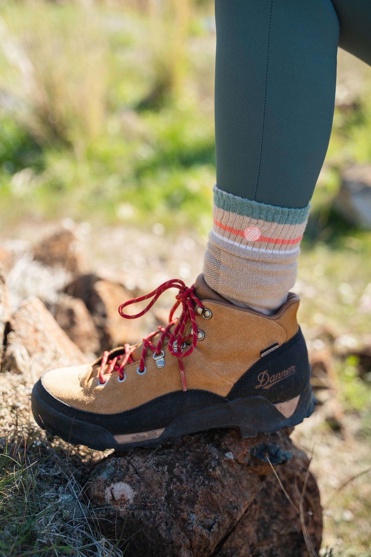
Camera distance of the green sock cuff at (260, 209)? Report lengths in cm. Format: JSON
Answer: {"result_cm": 53.8}
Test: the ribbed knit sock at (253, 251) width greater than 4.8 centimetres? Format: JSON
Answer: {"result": true}
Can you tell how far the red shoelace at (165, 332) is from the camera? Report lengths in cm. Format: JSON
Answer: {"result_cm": 63.1}
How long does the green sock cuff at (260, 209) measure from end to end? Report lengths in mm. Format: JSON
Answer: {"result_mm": 89}
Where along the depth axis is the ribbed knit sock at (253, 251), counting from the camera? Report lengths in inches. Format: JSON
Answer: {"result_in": 21.8}
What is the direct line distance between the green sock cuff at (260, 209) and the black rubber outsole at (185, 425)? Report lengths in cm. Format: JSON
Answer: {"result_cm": 24.1}
